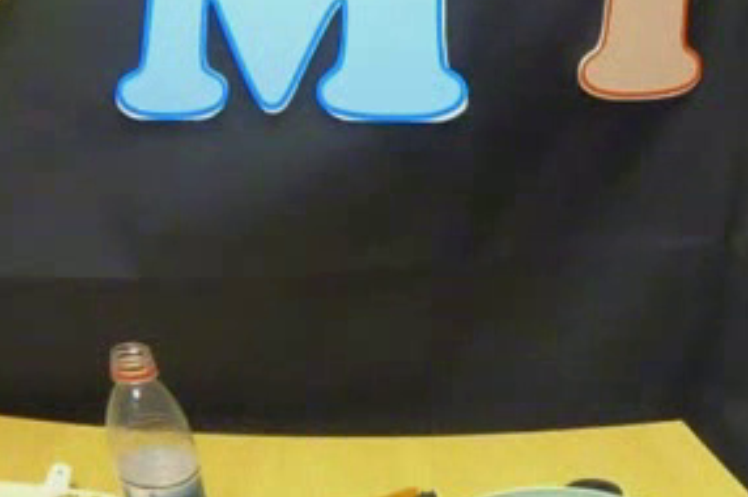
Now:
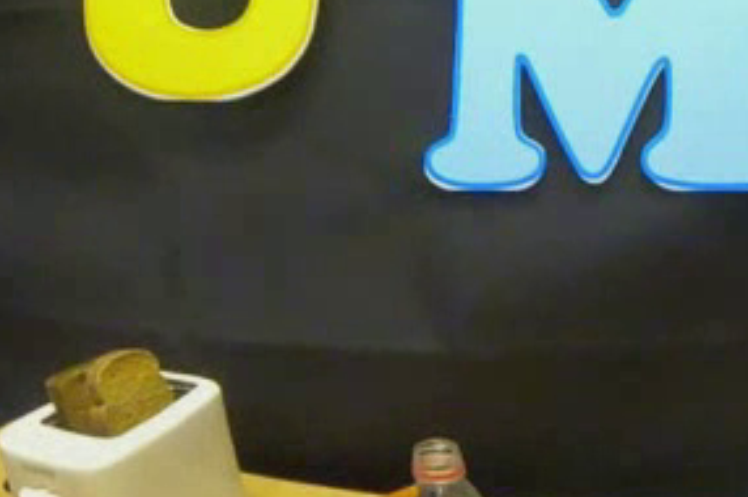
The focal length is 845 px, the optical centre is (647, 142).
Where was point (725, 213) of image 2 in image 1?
[394, 144]
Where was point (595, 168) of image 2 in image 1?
[273, 99]
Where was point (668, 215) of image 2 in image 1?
[340, 145]
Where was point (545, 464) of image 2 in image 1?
[238, 385]
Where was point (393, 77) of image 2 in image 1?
[90, 11]
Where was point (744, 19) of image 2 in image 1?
out of view
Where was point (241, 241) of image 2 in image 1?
out of view
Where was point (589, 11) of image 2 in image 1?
out of view
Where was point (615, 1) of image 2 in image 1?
out of view
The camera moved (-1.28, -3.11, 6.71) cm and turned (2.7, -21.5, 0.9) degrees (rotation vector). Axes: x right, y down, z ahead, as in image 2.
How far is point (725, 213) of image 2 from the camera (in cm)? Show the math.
In image 1: (394, 144)
Lens distortion: too large to triangulate
Depth ≈ 82.1 cm
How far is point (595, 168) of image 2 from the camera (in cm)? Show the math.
In image 1: (273, 99)
Lens distortion: too large to triangulate
Depth ≈ 81.6 cm
